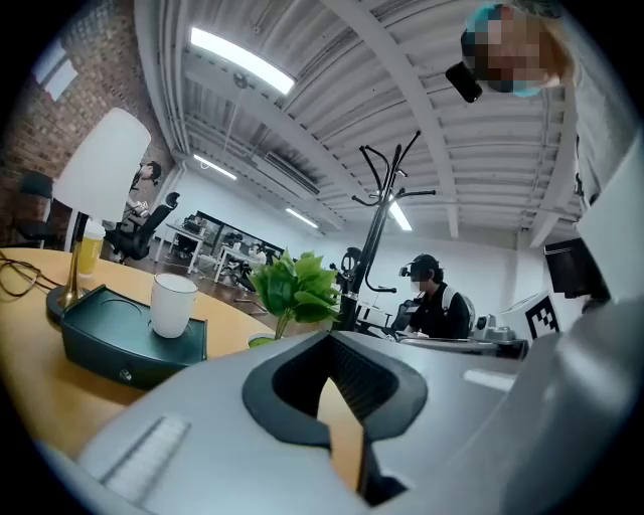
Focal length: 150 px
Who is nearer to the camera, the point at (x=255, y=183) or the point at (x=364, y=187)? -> The point at (x=364, y=187).
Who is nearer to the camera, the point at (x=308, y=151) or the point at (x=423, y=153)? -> The point at (x=423, y=153).
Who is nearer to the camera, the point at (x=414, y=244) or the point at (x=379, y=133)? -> The point at (x=379, y=133).
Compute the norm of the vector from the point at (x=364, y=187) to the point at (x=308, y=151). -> 1.43m.
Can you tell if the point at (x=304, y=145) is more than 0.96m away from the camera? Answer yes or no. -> Yes.
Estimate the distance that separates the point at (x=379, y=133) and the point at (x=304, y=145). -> 1.16m.
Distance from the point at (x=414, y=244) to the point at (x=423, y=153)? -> 2.28m.
